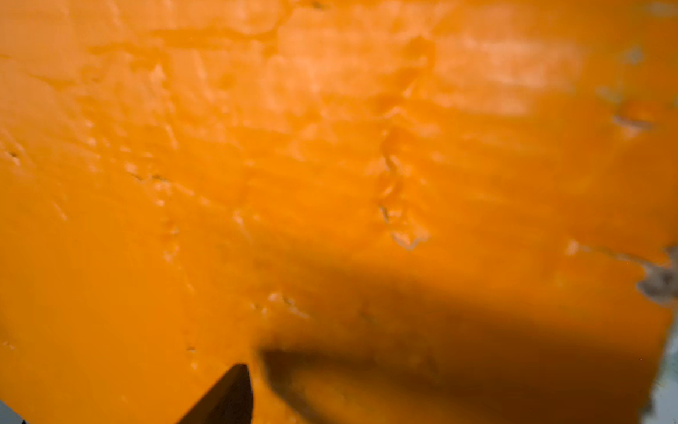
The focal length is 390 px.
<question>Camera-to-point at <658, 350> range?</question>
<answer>approx. 5.1 centimeters</answer>
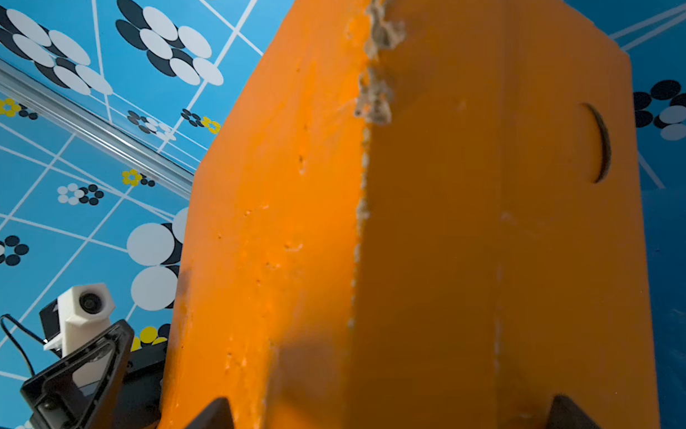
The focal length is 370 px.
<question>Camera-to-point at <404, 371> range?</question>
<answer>approx. 7.0 centimeters</answer>
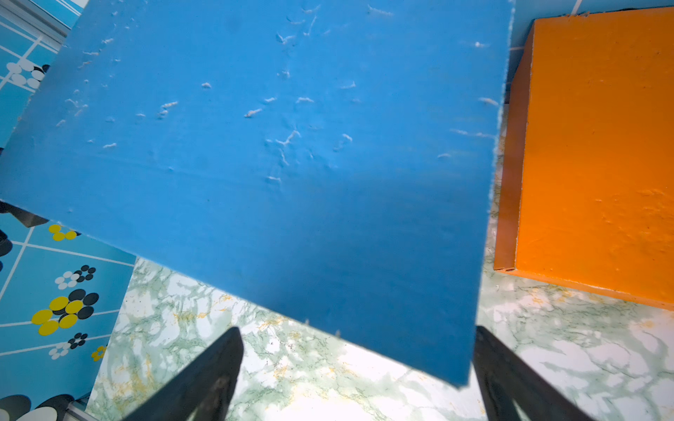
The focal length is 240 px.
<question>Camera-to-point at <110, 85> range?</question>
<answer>approx. 16.2 centimeters</answer>
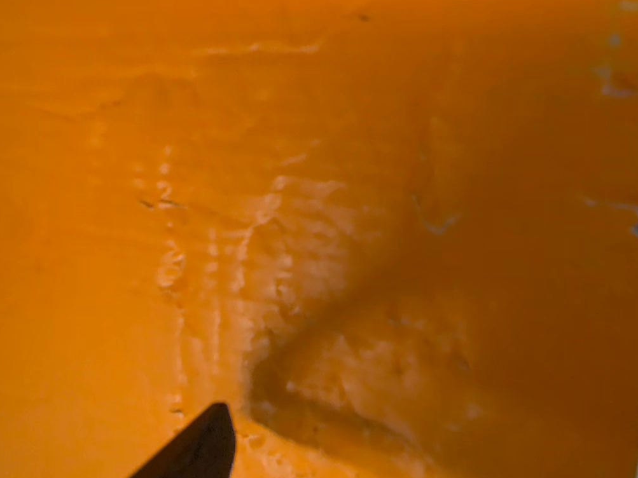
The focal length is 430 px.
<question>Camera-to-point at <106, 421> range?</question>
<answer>approx. 14.2 centimeters</answer>
